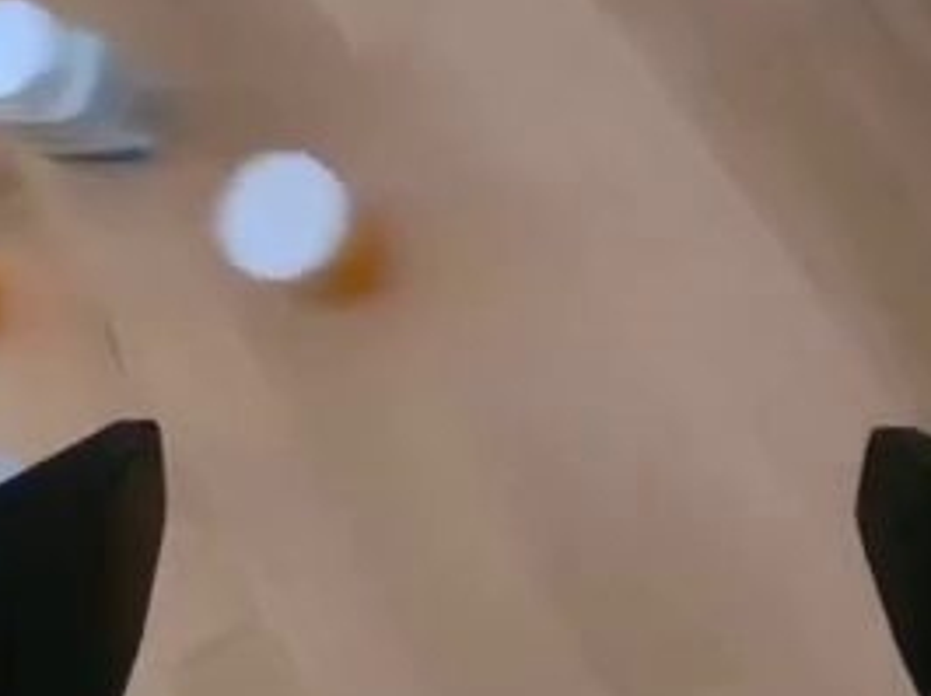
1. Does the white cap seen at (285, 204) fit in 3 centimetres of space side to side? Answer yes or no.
no
